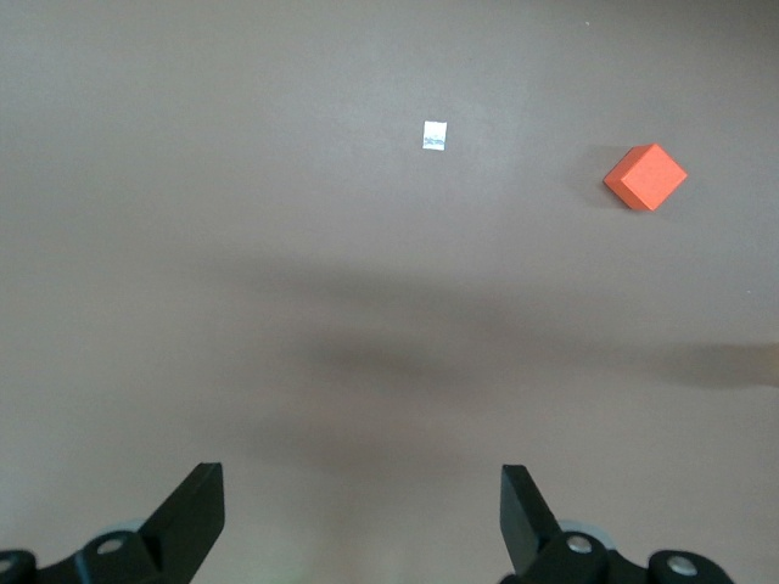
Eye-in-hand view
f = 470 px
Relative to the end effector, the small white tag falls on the right.
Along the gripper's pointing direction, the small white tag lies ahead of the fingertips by 38 cm.
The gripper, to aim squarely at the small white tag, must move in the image up.
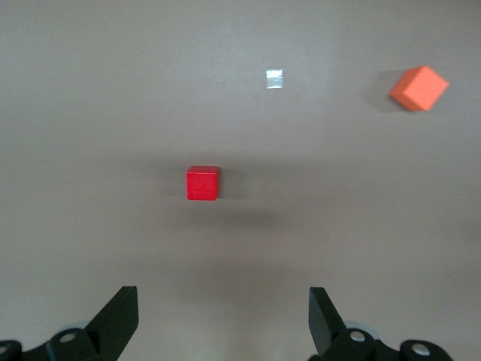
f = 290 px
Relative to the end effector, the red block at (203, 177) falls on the left.
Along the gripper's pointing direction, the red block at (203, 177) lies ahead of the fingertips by 32 cm.
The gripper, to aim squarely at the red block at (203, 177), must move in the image up.
